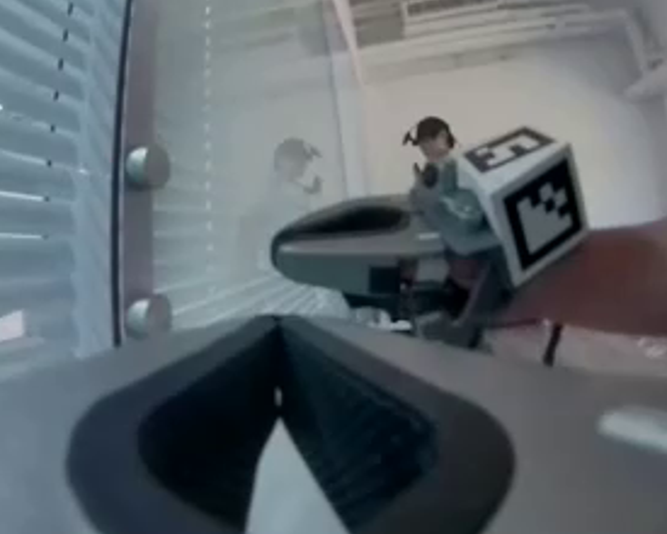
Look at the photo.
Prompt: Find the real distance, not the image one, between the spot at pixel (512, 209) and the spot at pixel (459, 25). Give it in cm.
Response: Approximately 310.2 centimetres.

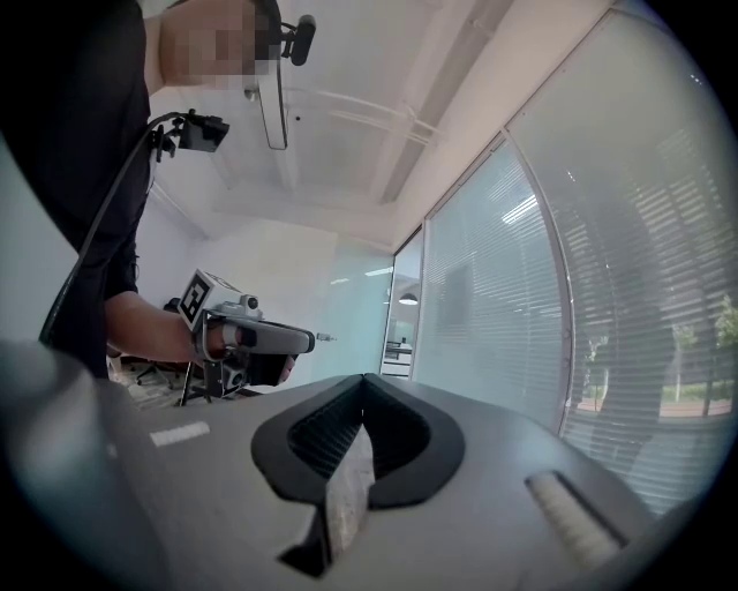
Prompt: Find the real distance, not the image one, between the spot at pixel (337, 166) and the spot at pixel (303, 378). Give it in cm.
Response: Approximately 266.0 centimetres.

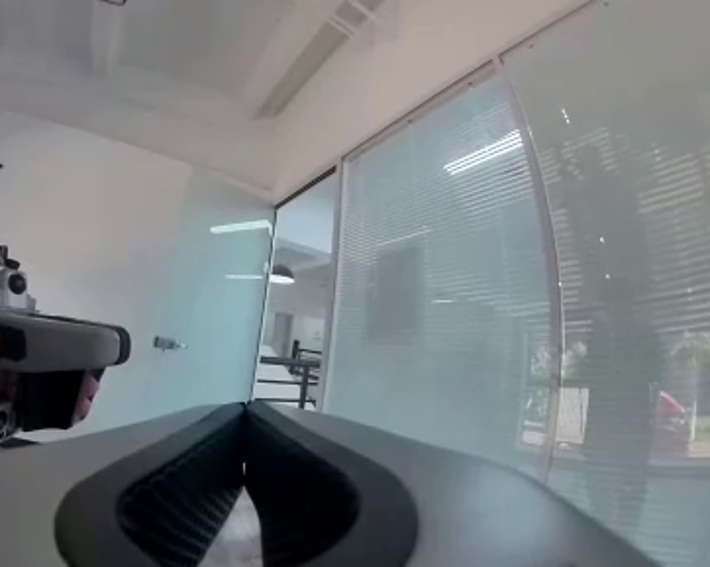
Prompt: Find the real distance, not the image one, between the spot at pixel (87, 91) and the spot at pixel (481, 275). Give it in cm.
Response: Approximately 278.0 centimetres.

